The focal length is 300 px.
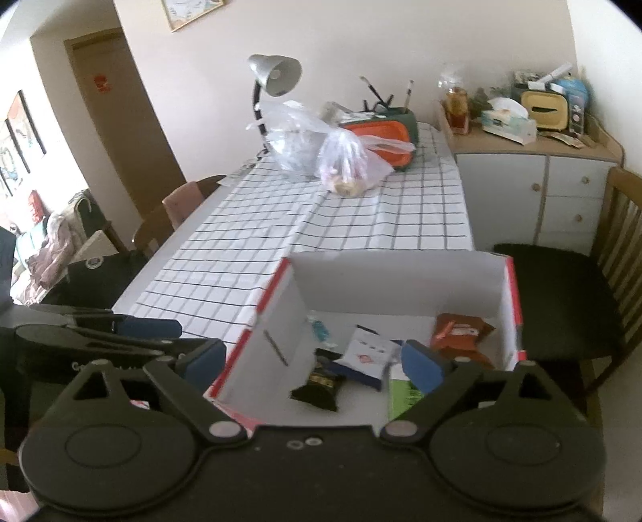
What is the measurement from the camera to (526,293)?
2.253ft

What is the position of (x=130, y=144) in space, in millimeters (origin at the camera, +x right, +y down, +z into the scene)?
(-1551, -1076, 1970)

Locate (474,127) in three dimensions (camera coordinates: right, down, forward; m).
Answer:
(0.503, -0.462, 0.768)

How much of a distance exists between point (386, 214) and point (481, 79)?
731mm

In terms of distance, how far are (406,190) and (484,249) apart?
450 millimetres

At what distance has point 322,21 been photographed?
0.78m

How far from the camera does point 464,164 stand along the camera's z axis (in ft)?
2.32

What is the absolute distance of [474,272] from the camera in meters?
0.30

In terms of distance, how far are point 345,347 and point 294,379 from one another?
0.255 ft

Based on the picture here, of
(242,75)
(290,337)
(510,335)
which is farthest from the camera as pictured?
(242,75)

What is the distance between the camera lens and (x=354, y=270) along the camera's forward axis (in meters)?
0.36

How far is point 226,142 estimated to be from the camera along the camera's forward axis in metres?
1.22

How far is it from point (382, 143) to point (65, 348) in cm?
65.7

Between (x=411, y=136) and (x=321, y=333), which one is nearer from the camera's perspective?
(x=321, y=333)

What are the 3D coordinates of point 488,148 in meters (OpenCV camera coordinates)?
(0.473, -0.342, 0.667)

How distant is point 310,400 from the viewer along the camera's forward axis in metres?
0.32

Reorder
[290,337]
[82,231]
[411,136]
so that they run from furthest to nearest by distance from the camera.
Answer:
[82,231]
[411,136]
[290,337]

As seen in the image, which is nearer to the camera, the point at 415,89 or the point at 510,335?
the point at 510,335

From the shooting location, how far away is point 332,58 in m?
0.87

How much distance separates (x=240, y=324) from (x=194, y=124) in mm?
1154

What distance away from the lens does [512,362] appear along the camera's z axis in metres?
0.21

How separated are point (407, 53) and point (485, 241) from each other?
69.9cm

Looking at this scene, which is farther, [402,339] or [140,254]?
[140,254]
